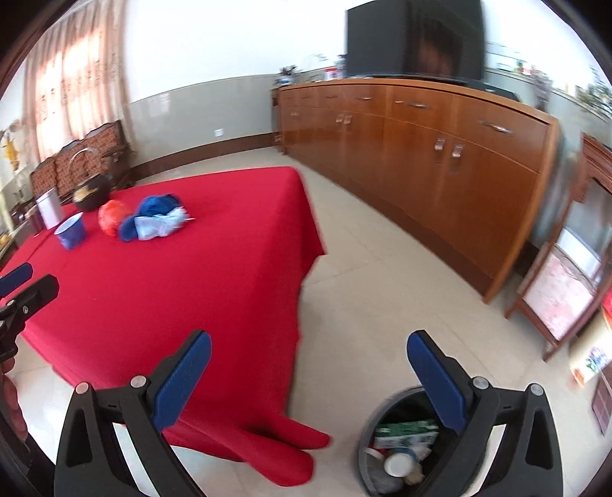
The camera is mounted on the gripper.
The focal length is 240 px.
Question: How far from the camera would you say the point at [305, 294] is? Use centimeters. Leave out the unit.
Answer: 83

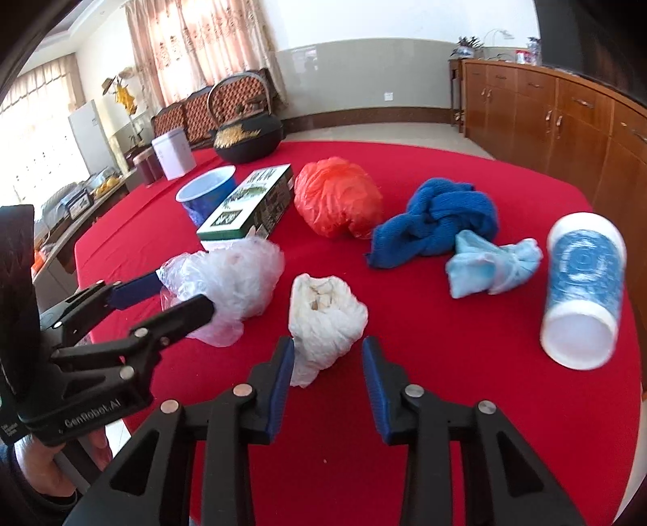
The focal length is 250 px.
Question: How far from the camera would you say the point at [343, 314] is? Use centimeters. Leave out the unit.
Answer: 12

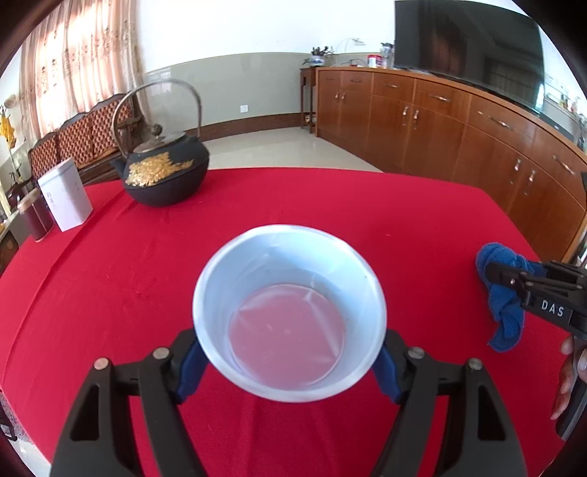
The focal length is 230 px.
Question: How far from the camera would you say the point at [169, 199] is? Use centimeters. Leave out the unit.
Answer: 29

